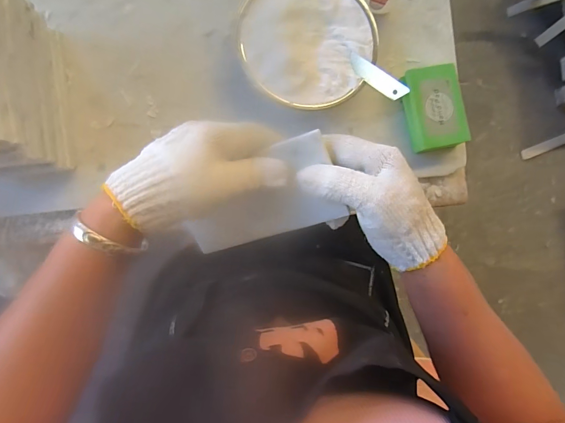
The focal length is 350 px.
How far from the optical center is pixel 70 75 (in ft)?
1.312

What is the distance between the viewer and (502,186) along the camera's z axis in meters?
1.341

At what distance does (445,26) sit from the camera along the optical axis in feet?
1.388

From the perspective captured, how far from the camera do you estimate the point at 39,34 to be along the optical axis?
14.09 inches

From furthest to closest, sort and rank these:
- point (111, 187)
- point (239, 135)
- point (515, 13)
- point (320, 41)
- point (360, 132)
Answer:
point (515, 13) → point (360, 132) → point (320, 41) → point (239, 135) → point (111, 187)

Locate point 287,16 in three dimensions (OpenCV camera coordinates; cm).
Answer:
(0.6, -20.7, 37.2)

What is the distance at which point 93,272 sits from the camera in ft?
0.830

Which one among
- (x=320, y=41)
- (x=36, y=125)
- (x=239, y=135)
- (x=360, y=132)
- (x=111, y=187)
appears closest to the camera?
(x=111, y=187)

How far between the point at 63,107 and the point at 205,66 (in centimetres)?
15.8

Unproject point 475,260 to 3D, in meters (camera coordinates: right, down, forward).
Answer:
(0.813, 0.209, 1.437)

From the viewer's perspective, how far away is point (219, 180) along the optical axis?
264 mm

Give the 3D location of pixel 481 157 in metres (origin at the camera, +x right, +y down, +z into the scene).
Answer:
(0.772, -0.210, 1.322)

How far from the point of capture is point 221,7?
0.413m

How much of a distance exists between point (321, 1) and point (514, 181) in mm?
1289

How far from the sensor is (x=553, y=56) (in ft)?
3.952

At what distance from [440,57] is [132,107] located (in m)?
0.369

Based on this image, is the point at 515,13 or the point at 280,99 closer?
the point at 280,99

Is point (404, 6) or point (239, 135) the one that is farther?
point (404, 6)

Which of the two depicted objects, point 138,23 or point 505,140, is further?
point 505,140

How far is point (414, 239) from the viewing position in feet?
0.875

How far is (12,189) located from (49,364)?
0.234 meters

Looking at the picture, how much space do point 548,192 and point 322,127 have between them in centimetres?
134.4

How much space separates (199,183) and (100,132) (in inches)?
8.51
